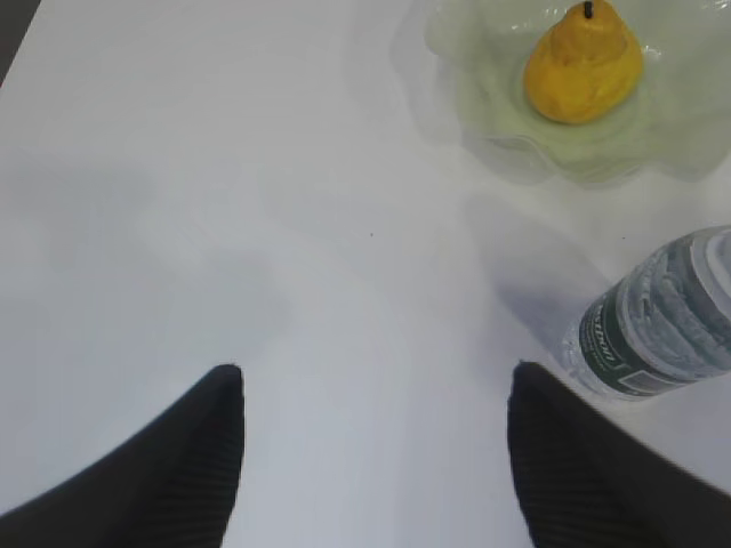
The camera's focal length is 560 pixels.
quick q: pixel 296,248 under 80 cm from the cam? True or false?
True.
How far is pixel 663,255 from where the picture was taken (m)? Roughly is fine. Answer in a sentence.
The range from the camera to pixel 663,255 is 0.24 m.
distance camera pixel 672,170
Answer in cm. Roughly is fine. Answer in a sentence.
Pixel 672,170 lies at roughly 39 cm from the camera.
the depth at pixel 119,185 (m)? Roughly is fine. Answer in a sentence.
The distance between the lens and pixel 119,185 is 0.40 m.
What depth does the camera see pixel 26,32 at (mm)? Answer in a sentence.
The depth of pixel 26,32 is 461 mm.
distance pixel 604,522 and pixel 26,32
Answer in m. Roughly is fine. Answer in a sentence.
The direct distance between pixel 604,522 and pixel 26,32 works out to 0.54 m.
